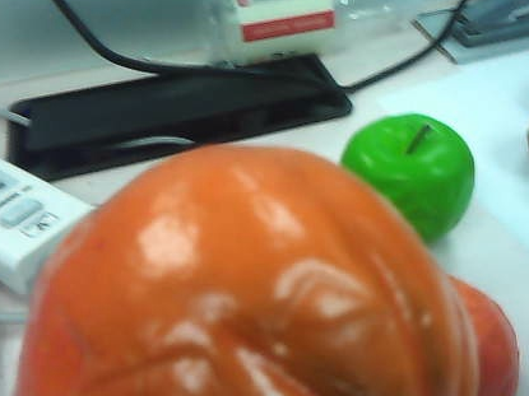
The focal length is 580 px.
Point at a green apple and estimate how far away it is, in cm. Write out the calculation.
Location: (412, 157)
Opposite edges: (372, 122), (465, 209)
Size in pixels = √((465 - 372)² + (209 - 122)²) = 127 px
True size ≈ 7.4 cm
Distance = focal length × true size / size in pixels = 580 × 7.4 / 127 = 33.8 cm
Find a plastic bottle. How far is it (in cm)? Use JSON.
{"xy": [259, 23], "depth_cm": 47.5}
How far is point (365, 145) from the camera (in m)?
0.332
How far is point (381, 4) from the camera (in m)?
0.533
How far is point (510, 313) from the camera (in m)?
0.324
